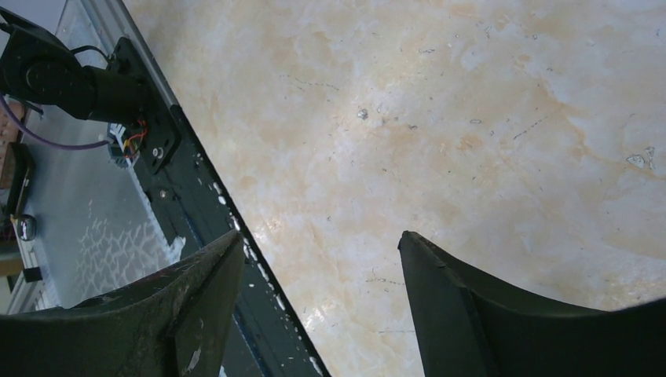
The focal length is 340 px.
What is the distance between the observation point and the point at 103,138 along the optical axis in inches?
19.73

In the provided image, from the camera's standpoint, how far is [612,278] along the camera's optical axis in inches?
7.29

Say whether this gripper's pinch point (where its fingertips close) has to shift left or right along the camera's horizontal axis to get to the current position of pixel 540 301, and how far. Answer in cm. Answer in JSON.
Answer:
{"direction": "right", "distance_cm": 5.0}

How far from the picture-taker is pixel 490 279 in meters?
0.09

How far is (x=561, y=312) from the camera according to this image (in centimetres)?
6.1

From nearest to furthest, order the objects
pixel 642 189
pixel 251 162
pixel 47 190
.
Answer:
1. pixel 642 189
2. pixel 251 162
3. pixel 47 190

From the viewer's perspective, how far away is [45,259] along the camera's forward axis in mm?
632

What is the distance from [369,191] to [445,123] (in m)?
0.08

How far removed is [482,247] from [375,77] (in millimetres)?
146

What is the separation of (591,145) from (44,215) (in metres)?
0.82

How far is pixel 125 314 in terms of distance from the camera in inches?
2.47

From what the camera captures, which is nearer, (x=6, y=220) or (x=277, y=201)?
(x=277, y=201)

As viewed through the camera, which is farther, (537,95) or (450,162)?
(450,162)

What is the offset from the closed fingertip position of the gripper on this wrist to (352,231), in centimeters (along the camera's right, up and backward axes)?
(1.9, -1.2, -12.7)

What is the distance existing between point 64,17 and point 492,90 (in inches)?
28.03

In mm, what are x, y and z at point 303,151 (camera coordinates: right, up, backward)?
(-26, 34, -301)

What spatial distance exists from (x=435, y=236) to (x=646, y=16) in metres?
0.17

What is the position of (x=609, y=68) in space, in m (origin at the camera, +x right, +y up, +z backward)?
(0.151, 0.067, -0.183)

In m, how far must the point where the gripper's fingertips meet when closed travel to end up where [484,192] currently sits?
0.13

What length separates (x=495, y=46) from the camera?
0.700 ft

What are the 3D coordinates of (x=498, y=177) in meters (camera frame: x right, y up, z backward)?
(0.105, 0.008, -0.215)

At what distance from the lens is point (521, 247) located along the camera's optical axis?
20.9 centimetres

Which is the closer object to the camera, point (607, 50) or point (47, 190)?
point (607, 50)

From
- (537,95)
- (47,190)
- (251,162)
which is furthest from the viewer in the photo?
(47,190)

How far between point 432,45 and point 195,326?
8.89 inches

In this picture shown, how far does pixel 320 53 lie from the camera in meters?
0.29

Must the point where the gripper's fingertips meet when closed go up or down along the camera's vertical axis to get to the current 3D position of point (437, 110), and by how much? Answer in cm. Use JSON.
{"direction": "up", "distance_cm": 7.6}
